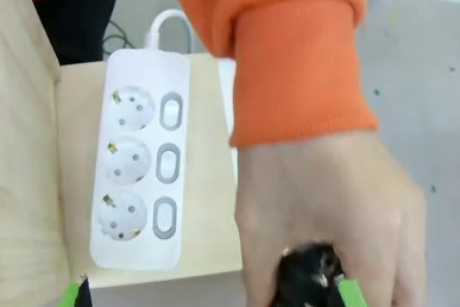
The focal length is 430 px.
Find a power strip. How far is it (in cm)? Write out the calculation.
Position in the image: (136, 233)
Edge pixels: (134, 269), (146, 48)
Size in the image = sqrt((146 - 134)**2 + (269 - 48)**2) = 221 px
Actual size ~ 17.6 cm
Depth = focal length * actual size / size in the image = 430 * 17.6 / 221 = 34.2 cm
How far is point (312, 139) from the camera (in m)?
0.18
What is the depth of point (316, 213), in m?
0.19
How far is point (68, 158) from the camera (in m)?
0.37
